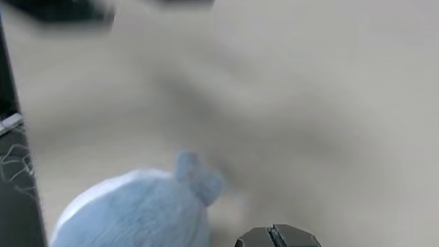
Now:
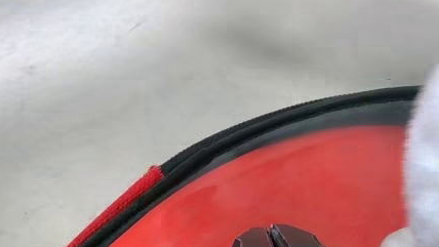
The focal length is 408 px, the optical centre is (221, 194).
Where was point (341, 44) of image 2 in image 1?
[368, 202]
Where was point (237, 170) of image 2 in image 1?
out of view
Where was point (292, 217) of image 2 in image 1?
out of view
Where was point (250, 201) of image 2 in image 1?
out of view
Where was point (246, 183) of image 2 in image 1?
out of view
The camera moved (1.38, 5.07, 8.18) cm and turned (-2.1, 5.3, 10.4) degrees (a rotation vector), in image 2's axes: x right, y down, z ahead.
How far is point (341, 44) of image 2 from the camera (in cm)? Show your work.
In image 1: (368, 202)
Lens distortion: small
With the camera's turn undone = (368, 202) rotated by (2.1, -5.3, -10.4) degrees = (325, 165)
Parallax in y = 165 − 44 = 121 px
Pixels from centre = 165 − 194 = -29 px
Depth = (focal length × move down − pixels from centre × move ahead) / parallax = (408 × 5.07 − (-29) × 8.18) / 121 = (2068.56 − (-237.22)) / 121 = 2305.78 / 121 = 19.1 cm
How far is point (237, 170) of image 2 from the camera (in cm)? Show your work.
In image 1: out of view, so can't triangulate
Depth ≈ 12.3 cm
